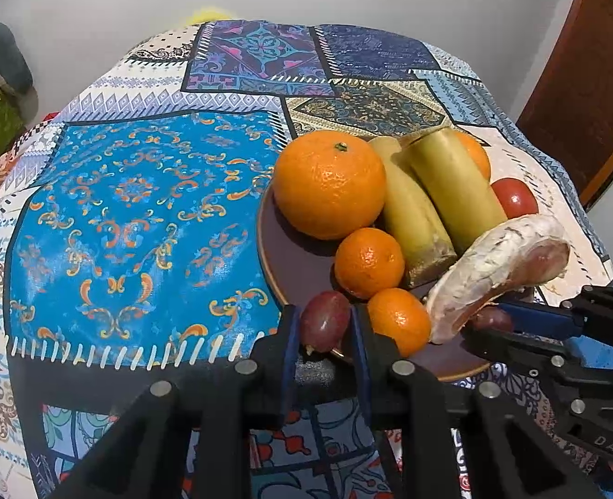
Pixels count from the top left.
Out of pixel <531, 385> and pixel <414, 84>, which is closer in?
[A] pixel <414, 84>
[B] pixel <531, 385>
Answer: B
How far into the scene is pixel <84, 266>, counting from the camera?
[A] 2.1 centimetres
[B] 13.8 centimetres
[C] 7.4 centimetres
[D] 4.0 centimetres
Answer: B
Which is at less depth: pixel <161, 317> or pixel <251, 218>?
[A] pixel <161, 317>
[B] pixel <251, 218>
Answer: A
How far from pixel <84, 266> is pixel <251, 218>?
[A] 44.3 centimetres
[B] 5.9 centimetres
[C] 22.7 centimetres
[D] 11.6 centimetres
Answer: D
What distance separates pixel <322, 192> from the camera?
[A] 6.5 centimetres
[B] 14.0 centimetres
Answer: B
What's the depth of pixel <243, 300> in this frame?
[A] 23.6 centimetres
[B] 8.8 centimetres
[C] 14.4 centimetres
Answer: C
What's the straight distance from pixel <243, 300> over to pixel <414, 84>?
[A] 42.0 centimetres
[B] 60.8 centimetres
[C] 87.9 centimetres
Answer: A
